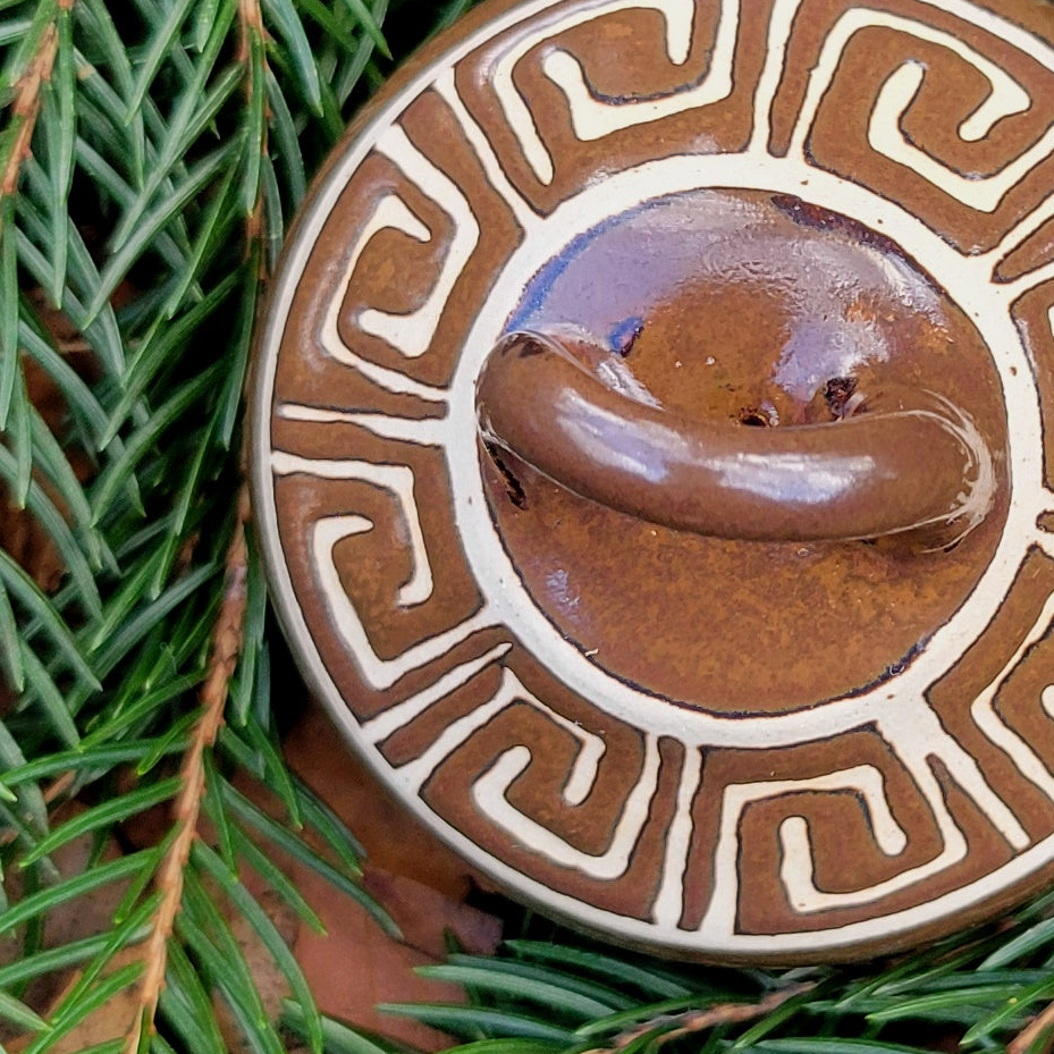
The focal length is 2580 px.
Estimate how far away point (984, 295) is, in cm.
25.9
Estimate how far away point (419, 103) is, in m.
0.27
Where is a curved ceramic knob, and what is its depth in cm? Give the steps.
Position in the image: (734, 457)
Edges: (482, 412), (987, 497)
Size in pixels = sqrt((987 - 482)^2 + (497 - 412)^2) = 512 px
Physical size: about 4.6 cm
Depth = focal length * physical size / size in pixels = 2580 * 4.6 / 512 = 23.2 cm
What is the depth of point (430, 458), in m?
0.27
